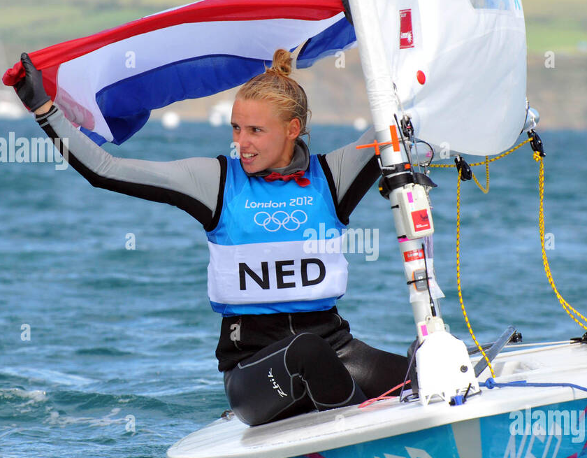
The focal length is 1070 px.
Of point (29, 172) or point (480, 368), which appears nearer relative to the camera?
point (480, 368)

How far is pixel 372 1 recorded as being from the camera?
407 cm

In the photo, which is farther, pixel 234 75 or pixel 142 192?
pixel 234 75

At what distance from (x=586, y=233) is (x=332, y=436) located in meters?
14.7

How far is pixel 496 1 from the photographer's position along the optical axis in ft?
16.2

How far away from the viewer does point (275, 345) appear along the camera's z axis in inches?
167

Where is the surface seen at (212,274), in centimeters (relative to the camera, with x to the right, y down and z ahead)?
(-33, 19, 444)

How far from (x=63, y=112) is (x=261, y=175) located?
3.24ft

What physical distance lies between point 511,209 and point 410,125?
61.1 ft

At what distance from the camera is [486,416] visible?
3594 mm

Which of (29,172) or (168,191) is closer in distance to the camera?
(168,191)

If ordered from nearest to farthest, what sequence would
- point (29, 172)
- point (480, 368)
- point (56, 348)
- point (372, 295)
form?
point (480, 368)
point (56, 348)
point (372, 295)
point (29, 172)

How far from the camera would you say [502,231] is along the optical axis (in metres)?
17.7

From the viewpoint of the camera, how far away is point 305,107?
448 centimetres

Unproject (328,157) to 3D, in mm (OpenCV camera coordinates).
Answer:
(146, -300, 4546)

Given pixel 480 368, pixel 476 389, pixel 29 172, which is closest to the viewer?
pixel 476 389

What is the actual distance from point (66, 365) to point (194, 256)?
627 centimetres

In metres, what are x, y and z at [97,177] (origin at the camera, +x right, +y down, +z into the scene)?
(-0.76, -0.20, 4.20)

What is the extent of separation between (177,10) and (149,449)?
95.8 inches

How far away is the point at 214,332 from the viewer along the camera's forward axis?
9361 millimetres

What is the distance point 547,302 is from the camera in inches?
432

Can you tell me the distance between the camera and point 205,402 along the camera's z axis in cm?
695

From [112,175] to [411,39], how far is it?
4.21ft
